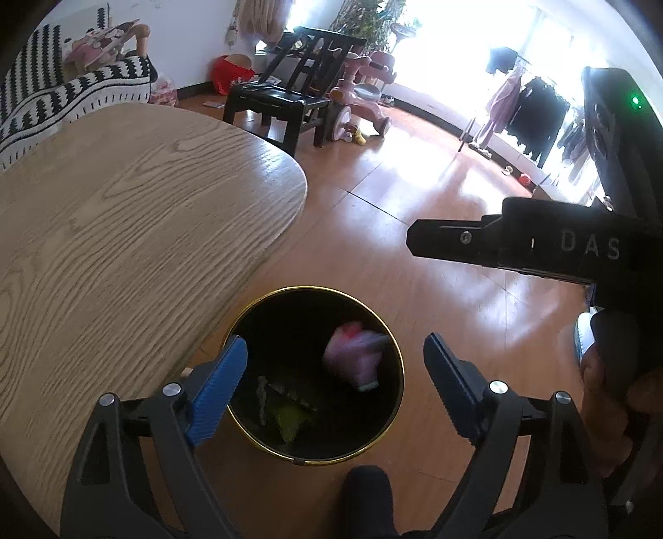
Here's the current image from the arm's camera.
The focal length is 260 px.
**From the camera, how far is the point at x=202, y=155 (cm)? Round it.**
Approx. 20 cm.

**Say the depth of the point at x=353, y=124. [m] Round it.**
Approx. 1.23 m.

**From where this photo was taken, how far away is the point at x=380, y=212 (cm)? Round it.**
Approx. 100 cm.

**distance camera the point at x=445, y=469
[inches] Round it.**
Approx. 18 in.

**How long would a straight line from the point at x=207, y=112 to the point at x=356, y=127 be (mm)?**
Approx. 977 mm.

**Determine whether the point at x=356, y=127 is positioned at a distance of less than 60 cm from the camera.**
Nope.

